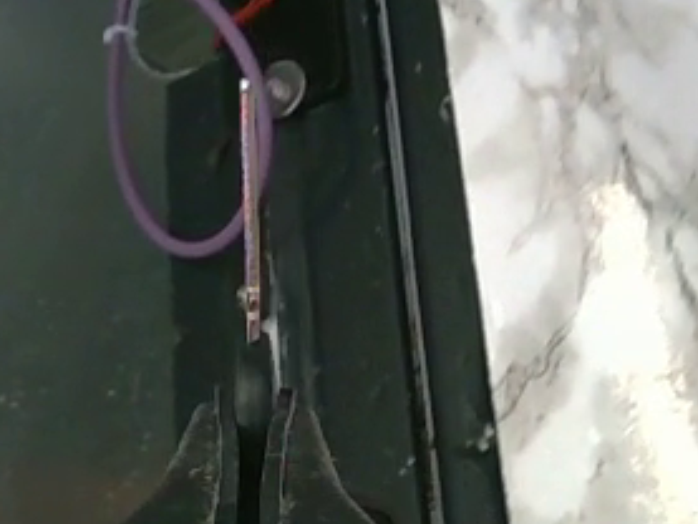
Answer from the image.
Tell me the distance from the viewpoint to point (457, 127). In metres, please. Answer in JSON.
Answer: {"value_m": 0.424}
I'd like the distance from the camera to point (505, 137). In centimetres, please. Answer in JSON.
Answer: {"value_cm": 41.0}
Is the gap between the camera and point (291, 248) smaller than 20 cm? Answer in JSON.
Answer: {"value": false}
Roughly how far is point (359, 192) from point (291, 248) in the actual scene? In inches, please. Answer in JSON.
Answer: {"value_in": 1.6}
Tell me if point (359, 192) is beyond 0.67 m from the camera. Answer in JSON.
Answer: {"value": false}
